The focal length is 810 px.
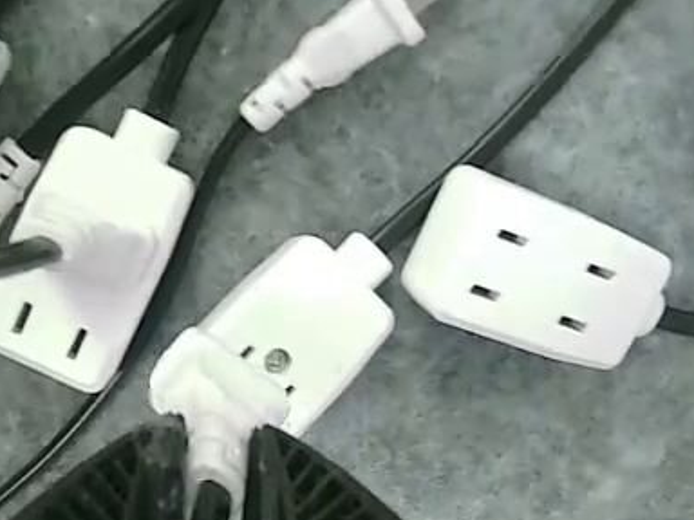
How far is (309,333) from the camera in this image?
6.62 inches

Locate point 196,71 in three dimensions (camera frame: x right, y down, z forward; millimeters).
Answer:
(-32, -40, 174)

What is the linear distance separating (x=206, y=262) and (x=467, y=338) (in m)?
0.063

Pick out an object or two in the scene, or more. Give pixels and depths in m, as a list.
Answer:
- outlet socket [534, 269]: 0.168 m
- white connector [282, 325]: 0.167 m

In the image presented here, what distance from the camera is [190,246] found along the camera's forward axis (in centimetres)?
17.9

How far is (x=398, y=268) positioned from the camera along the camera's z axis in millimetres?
185

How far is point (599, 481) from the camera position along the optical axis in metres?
0.202

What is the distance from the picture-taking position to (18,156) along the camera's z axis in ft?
0.550

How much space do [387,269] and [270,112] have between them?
4.1 centimetres

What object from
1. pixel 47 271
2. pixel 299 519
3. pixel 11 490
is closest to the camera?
pixel 299 519

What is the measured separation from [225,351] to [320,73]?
58 millimetres

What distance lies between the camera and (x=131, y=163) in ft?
0.522

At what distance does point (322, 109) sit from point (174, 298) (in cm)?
5.3

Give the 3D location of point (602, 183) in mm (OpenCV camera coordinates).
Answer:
(57, -17, 190)

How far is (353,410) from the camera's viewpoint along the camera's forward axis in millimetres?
191

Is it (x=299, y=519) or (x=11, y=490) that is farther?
(x=11, y=490)

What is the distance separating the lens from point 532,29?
0.598 feet

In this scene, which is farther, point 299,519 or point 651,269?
point 651,269
